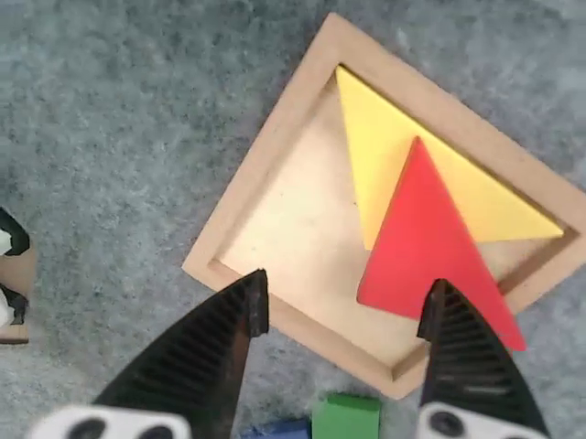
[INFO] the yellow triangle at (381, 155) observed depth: 14.3 centimetres
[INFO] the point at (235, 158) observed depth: 16.6 centimetres
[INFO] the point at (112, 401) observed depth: 7.7 centimetres
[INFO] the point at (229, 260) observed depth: 18.8 centimetres
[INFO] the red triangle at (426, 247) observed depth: 15.0 centimetres
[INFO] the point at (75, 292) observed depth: 21.7 centimetres
